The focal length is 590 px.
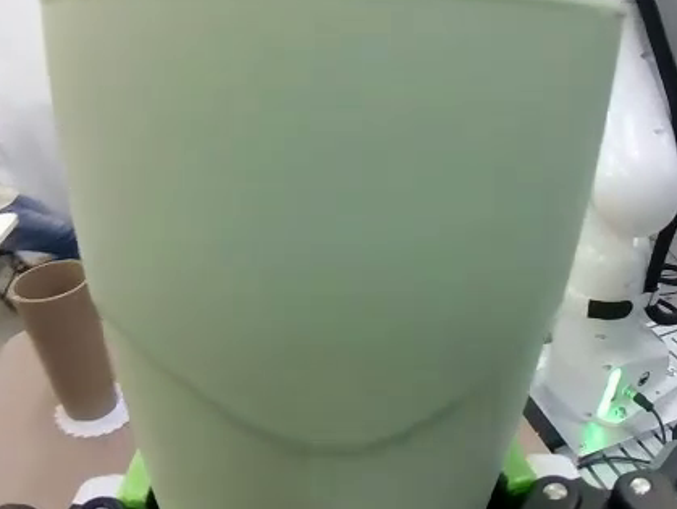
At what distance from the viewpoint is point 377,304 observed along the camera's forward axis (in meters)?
0.066

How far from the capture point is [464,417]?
0.264 ft

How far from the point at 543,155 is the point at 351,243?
24 mm

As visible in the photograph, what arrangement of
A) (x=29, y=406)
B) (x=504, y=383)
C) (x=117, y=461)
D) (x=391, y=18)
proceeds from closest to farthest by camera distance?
(x=391, y=18), (x=504, y=383), (x=117, y=461), (x=29, y=406)

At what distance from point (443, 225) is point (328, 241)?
0.013 metres

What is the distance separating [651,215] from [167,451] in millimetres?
579

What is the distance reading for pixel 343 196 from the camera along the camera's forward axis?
60 mm

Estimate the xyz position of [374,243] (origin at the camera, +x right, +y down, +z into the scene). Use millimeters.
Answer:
(4, -1, 62)

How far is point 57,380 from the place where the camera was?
1.751 ft

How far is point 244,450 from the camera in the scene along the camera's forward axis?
7.7 cm

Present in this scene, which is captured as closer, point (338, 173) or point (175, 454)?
point (338, 173)

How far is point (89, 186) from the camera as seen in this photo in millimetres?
67

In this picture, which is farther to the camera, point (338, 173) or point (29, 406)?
point (29, 406)

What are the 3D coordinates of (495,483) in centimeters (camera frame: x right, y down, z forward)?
(2.9, 4.3, 10.1)

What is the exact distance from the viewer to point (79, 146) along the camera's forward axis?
6.4 cm

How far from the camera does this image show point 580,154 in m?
0.068

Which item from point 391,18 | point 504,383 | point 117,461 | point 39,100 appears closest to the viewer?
point 391,18

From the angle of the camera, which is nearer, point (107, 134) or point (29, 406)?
point (107, 134)

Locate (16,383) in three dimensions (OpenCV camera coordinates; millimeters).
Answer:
(-387, 161, 625)

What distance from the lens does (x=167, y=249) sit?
6.5 centimetres

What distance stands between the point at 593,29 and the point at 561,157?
1.6 centimetres

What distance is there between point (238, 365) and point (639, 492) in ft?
0.264
